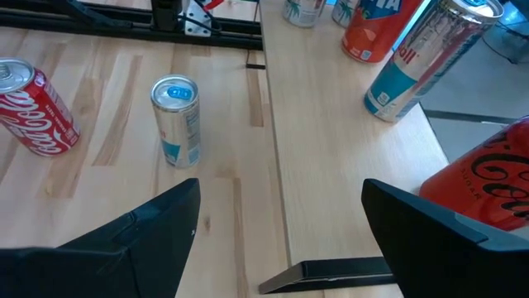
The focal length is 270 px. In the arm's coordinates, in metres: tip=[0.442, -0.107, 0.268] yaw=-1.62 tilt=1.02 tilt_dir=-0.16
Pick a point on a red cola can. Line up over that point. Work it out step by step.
Red cola can: at (480, 186)
Going straight down, the gripper lands at: (235, 297)
Gap right in the image ≈ 0.160 m
Gap up in the image ≈ 0.045 m
Image right, in the arm's axes = (cos(yaw), sin(yaw)) = (cos(-1.62), sin(-1.62)) = (-0.049, -0.999)
Image up, in the arm's axes = (-sin(yaw), cos(yaw)) = (0.999, -0.049)
Move = gap right × image right + gap up × image up = 0.160 × (-0.049, -0.999) + 0.045 × (0.999, -0.049) = (0.037, -0.162) m
Target = tip + move = (0.442, -0.107) + (0.037, -0.162) = (0.479, -0.269) m
Length of the move = √(0.037² + (-0.162)²) = 0.166 m
Lined up to begin with (within 0.02 m)? 0.166 ≥ 0.02, so no
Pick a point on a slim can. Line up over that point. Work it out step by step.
Slim can: at (175, 89)
Going straight down, the gripper lands at: (235, 297)
Gap right in the image ≈ -0.091 m
Gap up in the image ≈ 0.182 m
Image right, in the arm's axes = (cos(yaw), sin(yaw)) = (cos(-1.62), sin(-1.62)) = (-0.049, -0.999)
Image up, in the arm's axes = (-sin(yaw), cos(yaw)) = (0.999, -0.049)
Move = gap right × image right + gap up × image up = -0.091 × (-0.049, -0.999) + 0.182 × (0.999, -0.049) = (0.186, 0.082) m
Target = tip + move = (0.442, -0.107) + (0.186, 0.082) = (0.628, -0.025) m
Length of the move = √(0.186² + 0.082²) = 0.203 m
Lined up to begin with (within 0.02 m)? 0.203 ≥ 0.02, so no
